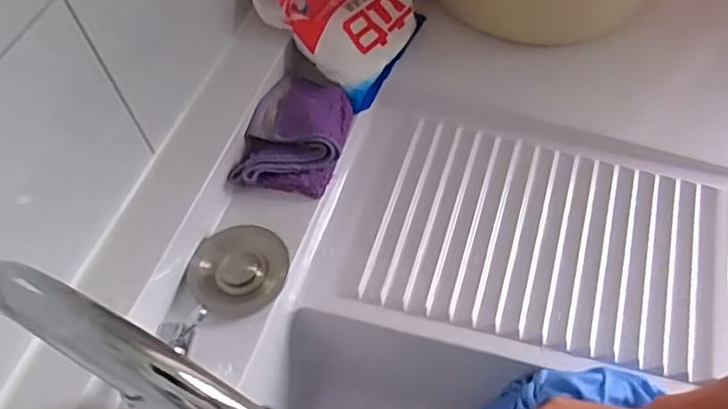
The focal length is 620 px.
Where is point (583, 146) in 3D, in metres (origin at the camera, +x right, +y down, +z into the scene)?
(0.236, -0.062, 0.634)

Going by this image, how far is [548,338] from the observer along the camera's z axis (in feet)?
1.774

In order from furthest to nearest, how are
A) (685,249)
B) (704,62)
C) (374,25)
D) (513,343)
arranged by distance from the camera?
(704,62) → (374,25) → (685,249) → (513,343)

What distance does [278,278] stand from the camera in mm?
582

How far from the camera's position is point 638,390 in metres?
0.459

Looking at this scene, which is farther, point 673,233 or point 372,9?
point 372,9

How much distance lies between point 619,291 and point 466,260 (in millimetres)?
161

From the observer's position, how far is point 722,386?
1.256ft

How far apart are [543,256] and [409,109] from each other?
0.212 m

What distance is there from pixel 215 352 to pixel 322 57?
0.302 meters

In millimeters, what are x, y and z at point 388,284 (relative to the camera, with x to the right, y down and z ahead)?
(26, 74, 583)

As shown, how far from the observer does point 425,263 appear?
589mm

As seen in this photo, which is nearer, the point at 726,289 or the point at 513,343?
the point at 513,343

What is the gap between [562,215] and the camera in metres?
0.614

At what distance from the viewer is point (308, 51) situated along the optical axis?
0.634m

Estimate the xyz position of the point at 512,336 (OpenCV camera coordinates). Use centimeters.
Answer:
(13.4, 11.8, 54.3)

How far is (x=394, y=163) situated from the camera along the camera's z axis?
0.650 meters

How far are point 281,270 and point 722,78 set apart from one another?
0.810 m

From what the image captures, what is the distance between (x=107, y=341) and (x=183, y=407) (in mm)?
35

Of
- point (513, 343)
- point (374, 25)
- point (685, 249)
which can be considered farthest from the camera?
point (374, 25)

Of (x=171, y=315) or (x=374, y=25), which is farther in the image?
(x=374, y=25)

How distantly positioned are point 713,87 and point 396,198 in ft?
2.225

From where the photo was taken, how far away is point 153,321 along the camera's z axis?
55.6 cm
